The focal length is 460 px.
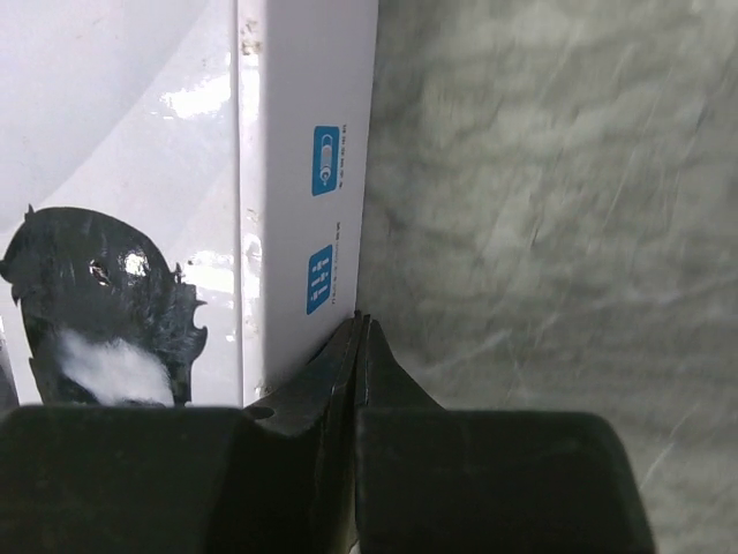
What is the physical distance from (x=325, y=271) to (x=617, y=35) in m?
0.094

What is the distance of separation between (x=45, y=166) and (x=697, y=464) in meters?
0.194

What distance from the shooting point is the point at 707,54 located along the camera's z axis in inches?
4.16

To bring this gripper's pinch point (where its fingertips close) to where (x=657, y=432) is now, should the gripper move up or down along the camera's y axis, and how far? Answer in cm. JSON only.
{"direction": "down", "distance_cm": 2.9}

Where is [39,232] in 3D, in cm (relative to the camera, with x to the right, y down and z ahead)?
(-8.3, -1.0, 10.9)

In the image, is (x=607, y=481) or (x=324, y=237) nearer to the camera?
(x=607, y=481)

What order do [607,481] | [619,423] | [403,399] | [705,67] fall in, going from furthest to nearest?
[619,423] → [705,67] → [403,399] → [607,481]

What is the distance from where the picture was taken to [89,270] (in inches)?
4.20

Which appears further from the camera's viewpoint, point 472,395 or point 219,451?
point 472,395

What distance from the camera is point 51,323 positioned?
0.114m

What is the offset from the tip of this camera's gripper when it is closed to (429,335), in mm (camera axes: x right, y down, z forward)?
(22, 1, 0)

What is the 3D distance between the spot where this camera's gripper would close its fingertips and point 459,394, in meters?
0.039

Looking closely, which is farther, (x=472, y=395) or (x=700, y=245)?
(x=472, y=395)

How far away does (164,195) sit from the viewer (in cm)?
9.6

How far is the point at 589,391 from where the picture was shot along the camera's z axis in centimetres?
13.8

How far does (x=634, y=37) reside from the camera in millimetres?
109

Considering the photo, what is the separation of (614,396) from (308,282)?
0.098 meters

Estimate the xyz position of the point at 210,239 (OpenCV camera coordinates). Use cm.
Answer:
(-3.5, -0.7, 9.6)

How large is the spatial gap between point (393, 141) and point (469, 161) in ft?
0.076

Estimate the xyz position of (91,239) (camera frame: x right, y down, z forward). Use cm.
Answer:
(-6.7, -0.8, 10.5)

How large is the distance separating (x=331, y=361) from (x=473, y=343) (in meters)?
0.057

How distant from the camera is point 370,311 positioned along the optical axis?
6.04 inches

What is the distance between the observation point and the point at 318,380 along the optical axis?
93mm

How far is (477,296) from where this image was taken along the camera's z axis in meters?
0.140

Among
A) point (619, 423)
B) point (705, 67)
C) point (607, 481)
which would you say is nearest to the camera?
point (607, 481)

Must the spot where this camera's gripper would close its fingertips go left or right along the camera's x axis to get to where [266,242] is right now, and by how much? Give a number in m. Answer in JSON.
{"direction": "left", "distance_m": 0.018}

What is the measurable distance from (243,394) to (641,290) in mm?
109
